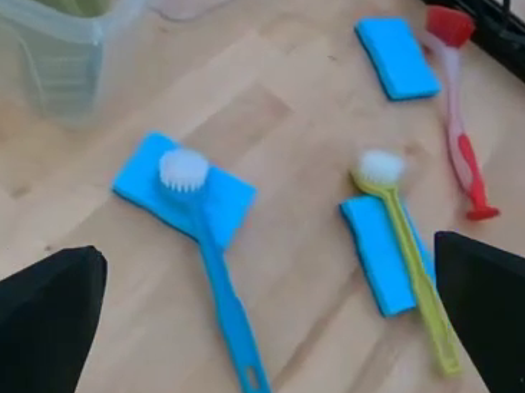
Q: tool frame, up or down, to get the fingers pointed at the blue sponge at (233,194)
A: It's down.
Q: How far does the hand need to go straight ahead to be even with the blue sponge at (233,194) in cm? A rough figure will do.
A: The blue sponge at (233,194) is 26 cm ahead.
